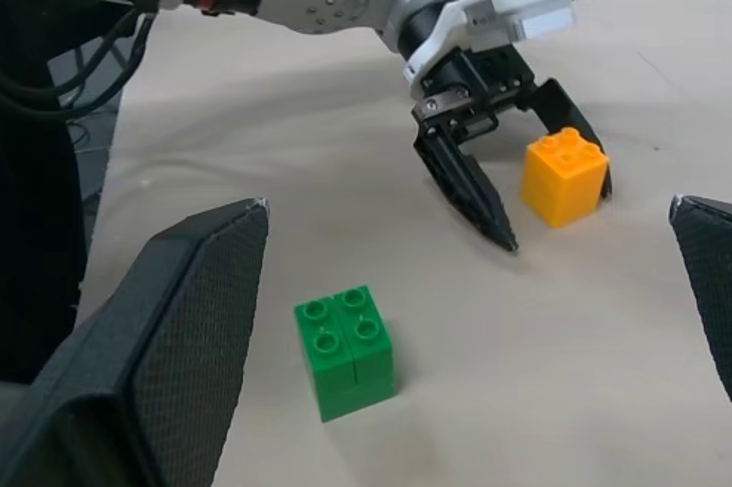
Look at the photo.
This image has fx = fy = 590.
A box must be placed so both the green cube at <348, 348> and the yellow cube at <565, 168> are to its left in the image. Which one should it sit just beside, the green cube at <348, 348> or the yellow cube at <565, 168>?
the yellow cube
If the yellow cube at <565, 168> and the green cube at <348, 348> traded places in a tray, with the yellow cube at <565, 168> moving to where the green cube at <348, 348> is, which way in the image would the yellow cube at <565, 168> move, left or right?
left
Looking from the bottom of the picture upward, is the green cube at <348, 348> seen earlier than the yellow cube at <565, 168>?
yes
